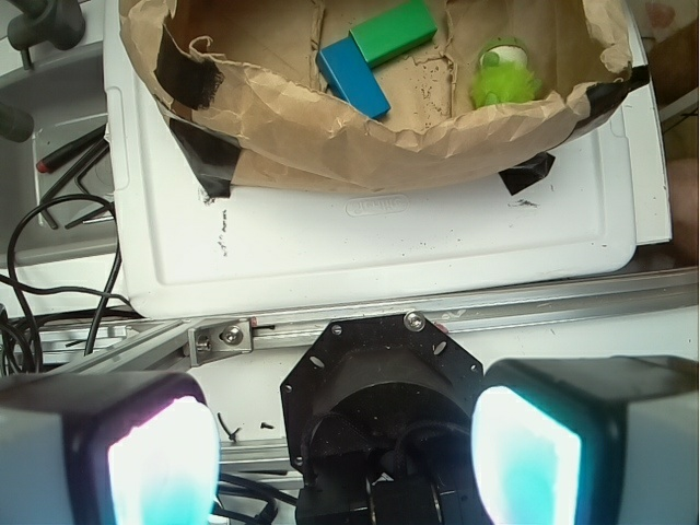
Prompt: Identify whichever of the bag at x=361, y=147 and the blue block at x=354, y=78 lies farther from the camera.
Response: The blue block.

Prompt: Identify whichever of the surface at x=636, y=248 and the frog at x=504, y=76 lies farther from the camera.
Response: The surface at x=636, y=248.

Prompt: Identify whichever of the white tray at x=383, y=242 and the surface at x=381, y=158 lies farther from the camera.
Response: The white tray at x=383, y=242.

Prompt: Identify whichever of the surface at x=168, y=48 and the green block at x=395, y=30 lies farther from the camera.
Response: The green block at x=395, y=30.

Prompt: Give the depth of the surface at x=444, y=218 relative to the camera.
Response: Around 0.287 meters.

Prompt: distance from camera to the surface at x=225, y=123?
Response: Around 0.177 meters.

